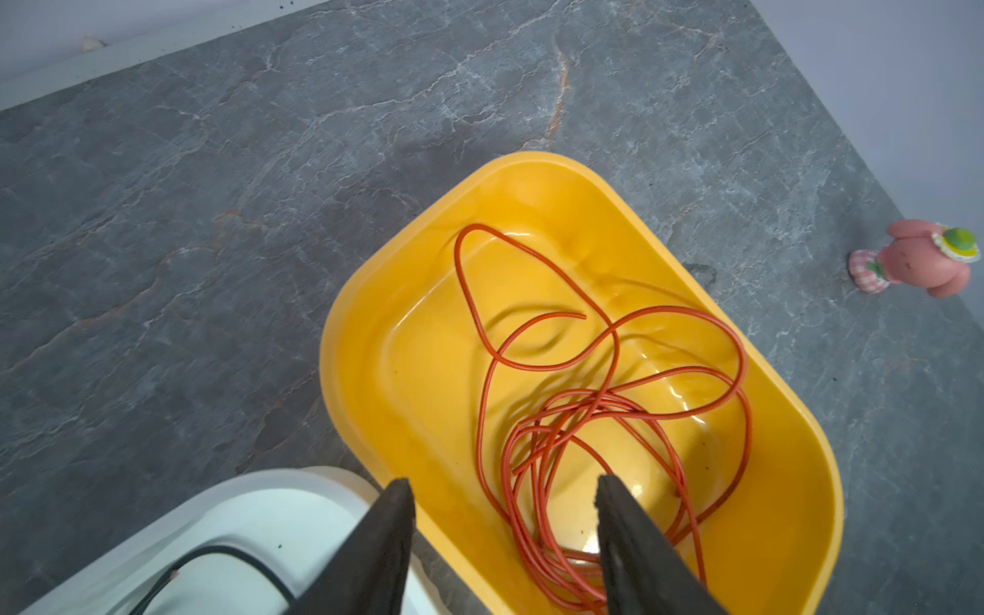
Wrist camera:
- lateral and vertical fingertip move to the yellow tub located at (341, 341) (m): left: 0.06 and up: 0.01
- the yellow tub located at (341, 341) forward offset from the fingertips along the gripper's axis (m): 0.06
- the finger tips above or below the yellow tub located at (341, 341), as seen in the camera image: below
